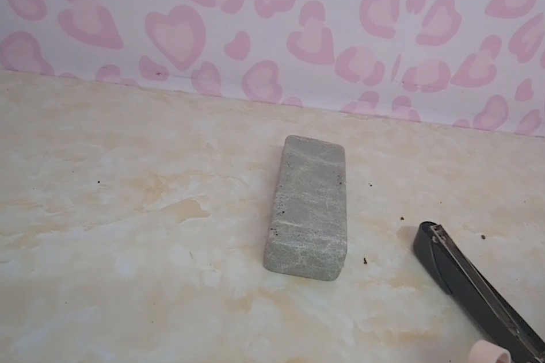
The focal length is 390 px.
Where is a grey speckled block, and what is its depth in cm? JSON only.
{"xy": [306, 242], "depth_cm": 30.6}
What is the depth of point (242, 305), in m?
0.295
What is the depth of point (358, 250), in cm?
36.2
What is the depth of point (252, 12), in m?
0.497
